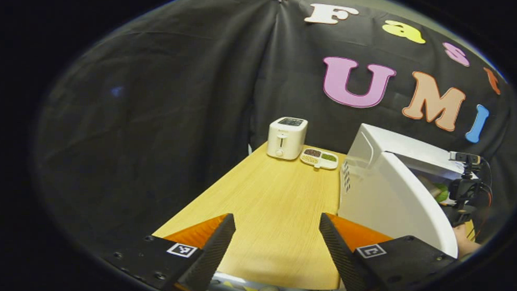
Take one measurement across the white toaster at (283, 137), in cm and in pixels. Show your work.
True size ≈ 13.8 cm
Opposite edges: (268, 135), (304, 141)
Size in pixels = √((304 - 268)² + (141 - 135)²) = 36 px
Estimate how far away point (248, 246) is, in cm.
29.5
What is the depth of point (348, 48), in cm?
54.3
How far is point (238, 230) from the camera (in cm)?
33.0
